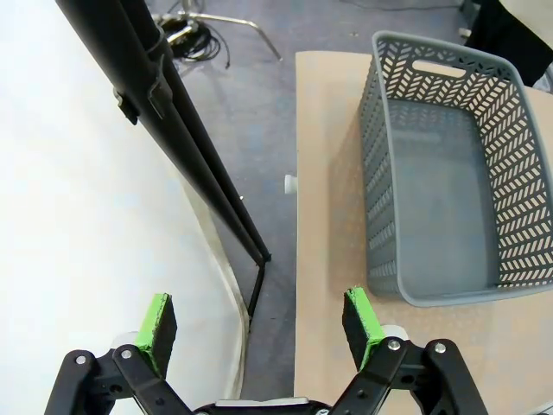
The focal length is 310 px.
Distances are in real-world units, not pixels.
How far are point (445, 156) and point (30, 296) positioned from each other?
0.559 meters

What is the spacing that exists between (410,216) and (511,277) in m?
0.169

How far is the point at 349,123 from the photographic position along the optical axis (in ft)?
1.400

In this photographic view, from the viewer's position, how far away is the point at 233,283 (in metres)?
1.219

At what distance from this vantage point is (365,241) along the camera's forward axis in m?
0.380

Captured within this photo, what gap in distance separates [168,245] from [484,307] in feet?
2.332

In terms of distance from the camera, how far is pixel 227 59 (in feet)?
5.091

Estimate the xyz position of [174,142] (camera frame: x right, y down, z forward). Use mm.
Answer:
(-78, -51, 227)

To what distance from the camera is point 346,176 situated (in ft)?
1.326

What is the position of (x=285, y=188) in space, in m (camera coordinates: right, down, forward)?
(0.039, -0.095, 1.364)

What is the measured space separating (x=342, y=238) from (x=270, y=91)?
1274mm

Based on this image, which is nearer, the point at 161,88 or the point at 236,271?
the point at 161,88

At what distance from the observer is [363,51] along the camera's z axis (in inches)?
60.67

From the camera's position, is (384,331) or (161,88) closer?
(384,331)

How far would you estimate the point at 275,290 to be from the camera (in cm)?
127.2

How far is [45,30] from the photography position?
483mm

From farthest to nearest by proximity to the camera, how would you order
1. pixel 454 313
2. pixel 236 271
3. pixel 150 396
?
pixel 236 271
pixel 454 313
pixel 150 396

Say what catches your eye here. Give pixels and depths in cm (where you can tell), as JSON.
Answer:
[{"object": "grey basket", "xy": [378, 164]}, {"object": "black stand leg", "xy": [200, 164], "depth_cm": 28.6}]
